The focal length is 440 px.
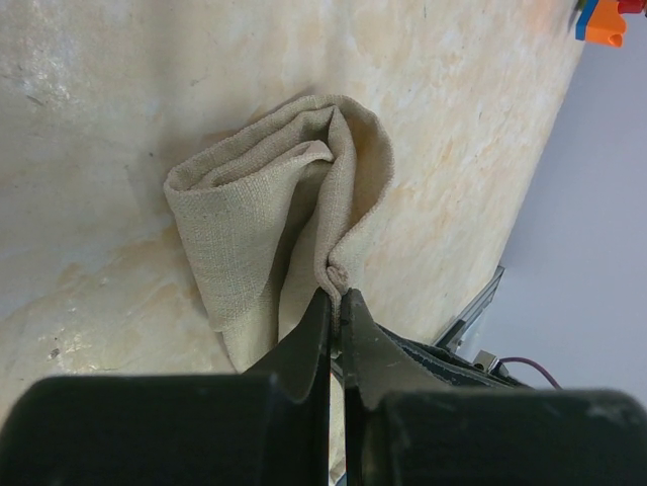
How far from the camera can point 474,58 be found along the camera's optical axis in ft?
0.970

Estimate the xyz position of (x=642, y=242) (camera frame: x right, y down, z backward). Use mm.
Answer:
(503, -1, -665)

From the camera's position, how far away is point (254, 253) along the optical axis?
15.6 cm

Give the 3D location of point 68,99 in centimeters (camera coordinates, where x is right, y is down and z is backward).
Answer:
(-6.1, -3.4, -10.6)

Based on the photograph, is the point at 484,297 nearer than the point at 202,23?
No

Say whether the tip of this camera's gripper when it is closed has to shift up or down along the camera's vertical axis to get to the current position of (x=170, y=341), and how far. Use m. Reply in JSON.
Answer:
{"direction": "down", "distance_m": 0.018}

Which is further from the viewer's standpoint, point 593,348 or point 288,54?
point 593,348

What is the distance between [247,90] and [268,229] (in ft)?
0.156

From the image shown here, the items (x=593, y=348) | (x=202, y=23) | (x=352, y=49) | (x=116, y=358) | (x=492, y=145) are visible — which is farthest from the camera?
(x=593, y=348)

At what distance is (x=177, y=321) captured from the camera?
0.168m

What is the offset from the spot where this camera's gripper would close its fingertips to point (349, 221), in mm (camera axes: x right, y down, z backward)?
(4, -27, -9)

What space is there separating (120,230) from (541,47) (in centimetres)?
44.1

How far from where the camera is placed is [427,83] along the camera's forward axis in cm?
25.5

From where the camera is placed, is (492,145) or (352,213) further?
(492,145)

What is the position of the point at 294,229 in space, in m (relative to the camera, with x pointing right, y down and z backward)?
(-0.011, -0.005, -0.177)

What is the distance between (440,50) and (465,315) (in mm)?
517

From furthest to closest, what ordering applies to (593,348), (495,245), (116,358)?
1. (593,348)
2. (495,245)
3. (116,358)

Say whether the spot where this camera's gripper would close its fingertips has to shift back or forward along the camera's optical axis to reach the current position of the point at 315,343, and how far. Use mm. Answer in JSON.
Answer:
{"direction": "back", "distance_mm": 53}

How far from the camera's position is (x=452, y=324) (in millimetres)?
638

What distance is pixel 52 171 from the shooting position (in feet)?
0.359

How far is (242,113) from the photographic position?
5.95 inches

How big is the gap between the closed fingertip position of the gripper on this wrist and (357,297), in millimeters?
15

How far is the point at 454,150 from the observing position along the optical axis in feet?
1.115

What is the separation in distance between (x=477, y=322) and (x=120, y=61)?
0.795 metres

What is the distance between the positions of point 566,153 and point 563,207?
0.090 meters

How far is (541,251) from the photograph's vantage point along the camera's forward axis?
0.767 metres

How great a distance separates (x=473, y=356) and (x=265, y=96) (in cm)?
87.5
